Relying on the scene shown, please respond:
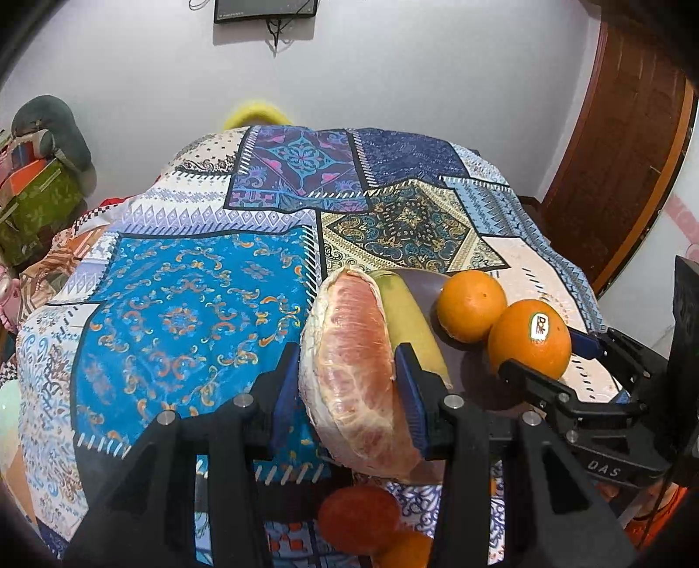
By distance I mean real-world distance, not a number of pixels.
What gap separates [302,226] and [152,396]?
236 mm

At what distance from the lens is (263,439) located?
0.210 feet

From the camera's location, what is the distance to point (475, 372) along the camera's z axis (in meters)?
0.20

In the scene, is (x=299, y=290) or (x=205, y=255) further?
(x=205, y=255)

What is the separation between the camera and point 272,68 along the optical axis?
0.81 m

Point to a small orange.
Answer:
(406,551)

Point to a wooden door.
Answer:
(621, 144)

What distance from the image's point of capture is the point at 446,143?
488 millimetres

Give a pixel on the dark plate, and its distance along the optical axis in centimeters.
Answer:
(465, 380), 19.6 centimeters

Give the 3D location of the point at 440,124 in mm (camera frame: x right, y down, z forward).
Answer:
(477, -836, 1197)

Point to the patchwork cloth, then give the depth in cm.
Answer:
(184, 315), 19.8 cm

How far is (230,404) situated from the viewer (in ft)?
0.23

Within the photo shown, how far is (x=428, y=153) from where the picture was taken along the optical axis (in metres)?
0.46

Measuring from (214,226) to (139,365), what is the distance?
7.38 inches

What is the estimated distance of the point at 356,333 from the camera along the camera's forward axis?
11.2cm

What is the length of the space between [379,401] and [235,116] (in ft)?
4.07

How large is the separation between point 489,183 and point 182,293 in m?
0.53

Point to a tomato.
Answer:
(358, 518)

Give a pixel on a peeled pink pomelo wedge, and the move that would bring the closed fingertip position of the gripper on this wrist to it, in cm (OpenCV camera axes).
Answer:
(356, 376), offset (0.3, 0.2, -3.0)

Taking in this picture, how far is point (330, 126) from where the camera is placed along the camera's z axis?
1097 millimetres

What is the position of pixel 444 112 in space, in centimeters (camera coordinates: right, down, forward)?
(49.3, -88.8, 114.4)

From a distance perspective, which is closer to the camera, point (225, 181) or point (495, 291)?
point (495, 291)

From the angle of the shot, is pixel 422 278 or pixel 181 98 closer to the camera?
pixel 422 278
